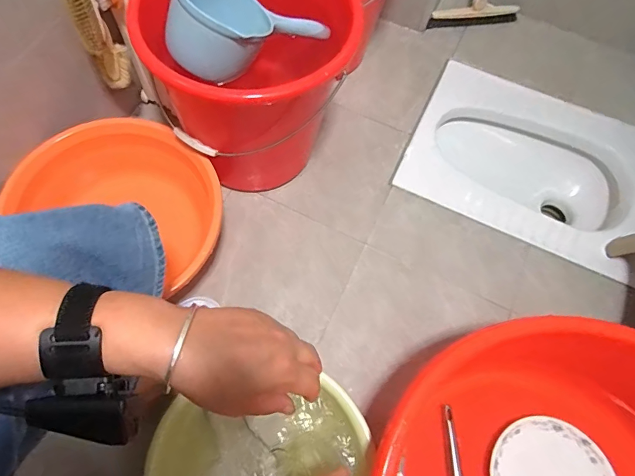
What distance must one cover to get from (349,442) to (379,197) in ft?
1.644

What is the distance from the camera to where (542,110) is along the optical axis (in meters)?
1.064

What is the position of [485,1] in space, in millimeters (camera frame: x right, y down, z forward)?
(429, -613, 1107)

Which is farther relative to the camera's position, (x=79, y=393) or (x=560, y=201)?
(x=560, y=201)

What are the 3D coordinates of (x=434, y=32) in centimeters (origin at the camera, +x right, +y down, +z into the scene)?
(31.2, -55.5, 114.0)

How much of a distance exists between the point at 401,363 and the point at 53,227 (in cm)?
62.7

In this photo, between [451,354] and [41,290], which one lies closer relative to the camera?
[41,290]

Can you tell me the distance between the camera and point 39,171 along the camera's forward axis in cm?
71.8

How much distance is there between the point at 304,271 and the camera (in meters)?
0.827

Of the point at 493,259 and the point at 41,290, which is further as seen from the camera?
the point at 493,259

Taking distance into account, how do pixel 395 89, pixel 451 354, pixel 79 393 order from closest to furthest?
1. pixel 79 393
2. pixel 451 354
3. pixel 395 89

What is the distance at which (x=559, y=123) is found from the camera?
1.059 meters

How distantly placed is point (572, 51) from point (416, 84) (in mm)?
516

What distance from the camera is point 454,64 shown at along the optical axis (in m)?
1.081

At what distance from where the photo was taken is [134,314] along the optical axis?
0.811ft

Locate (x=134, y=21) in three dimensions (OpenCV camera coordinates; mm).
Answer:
(-285, -336, 606)

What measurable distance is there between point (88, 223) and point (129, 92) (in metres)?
0.612

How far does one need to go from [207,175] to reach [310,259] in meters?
0.268

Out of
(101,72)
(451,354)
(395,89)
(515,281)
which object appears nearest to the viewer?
(451,354)

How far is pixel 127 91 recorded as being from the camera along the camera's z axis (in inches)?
34.17

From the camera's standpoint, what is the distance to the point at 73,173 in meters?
0.746

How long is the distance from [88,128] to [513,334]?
2.608ft

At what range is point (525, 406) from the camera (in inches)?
28.02
